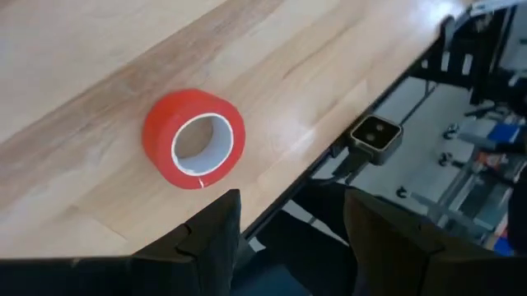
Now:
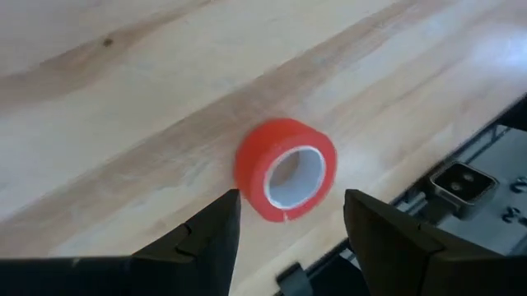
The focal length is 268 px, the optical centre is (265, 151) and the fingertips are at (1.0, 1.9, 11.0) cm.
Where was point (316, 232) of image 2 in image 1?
[246, 195]
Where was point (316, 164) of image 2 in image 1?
[225, 129]
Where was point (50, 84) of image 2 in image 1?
out of view
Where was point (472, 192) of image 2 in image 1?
[383, 140]
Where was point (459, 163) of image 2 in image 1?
[372, 115]
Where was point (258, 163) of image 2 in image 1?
[162, 135]
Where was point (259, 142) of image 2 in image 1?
[162, 115]
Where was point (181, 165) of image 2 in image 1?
[81, 146]
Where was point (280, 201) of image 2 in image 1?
[194, 169]
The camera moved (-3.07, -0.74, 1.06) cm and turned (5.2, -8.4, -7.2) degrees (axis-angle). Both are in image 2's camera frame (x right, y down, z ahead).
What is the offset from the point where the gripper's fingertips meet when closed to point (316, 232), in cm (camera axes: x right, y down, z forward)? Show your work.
In image 1: (246, 195)
Lens distortion: small
With the camera's turn undone = (246, 195) rotated by (-5.2, 8.4, 7.2) degrees = (278, 220)
Parallax in x = 278 − 316 = -38 px
Pixels from centre = 278 − 265 = 13 px
Depth = (focal length × move right − pixels from centre × move ahead) ÷ parallax = (268 × (-3.07) − 13 × 1.06) ÷ (-38) = (-822.76 − 13.78) ÷ (-38) = -836.54 ÷ (-38) = 22.0 cm
Right of the camera = (x − centre x) × depth ÷ focal length = (316 − 265) × 22.0 ÷ 268 = 4.2 cm
Down from the camera = (y − centre y) × depth ÷ focal length = (232 − 151) × 22.0 ÷ 268 = 6.6 cm
Offset = (right, down, depth) − fingertips = (4.2, 6.6, 22.0) − (1.0, 1.9, 11.0) = (3.2, 4.7, 11.0) cm
Between the fingers? no
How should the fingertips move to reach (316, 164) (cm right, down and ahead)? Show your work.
In image 1: (225, 129)
Lens distortion: small
With the camera's turn undone = (225, 129) rotated by (-5.2, 8.4, 7.2) degrees = (266, 151)
Parallax in x = 266 − 316 = -50 px
Pixels from centre = 266 − 265 = 1 px
Depth = (focal length × move right − pixels from centre × move ahead) ÷ parallax = (268 × (-3.07) − 1 × 1.06) ÷ (-50) = (-822.76 − 1.06) ÷ (-50) = -823.82 ÷ (-50) = 16.5 cm
Right of the camera = (x − centre x) × depth ÷ focal length = (316 − 265) × 16.5 ÷ 268 = 3.1 cm
Down from the camera = (y − centre y) × depth ÷ focal length = (164 − 151) × 16.5 ÷ 268 = 0.8 cm
Offset = (right, down, depth) − fingertips = (3.1, 0.8, 16.5) − (1.0, 1.9, 11.0) = (2.1, -1.1, 5.5) cm
Between the fingers? no
